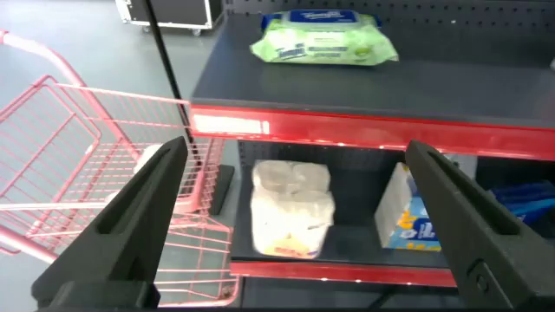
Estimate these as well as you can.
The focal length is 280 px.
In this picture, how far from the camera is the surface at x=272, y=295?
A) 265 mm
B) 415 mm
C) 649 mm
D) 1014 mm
D

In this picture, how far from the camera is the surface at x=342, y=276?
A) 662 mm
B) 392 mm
A

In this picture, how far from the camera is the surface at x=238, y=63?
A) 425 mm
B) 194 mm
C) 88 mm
A

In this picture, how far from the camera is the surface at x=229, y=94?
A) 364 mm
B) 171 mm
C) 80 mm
A

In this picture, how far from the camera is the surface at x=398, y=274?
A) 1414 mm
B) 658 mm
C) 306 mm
B

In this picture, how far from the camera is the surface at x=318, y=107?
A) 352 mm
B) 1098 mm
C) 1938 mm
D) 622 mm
A

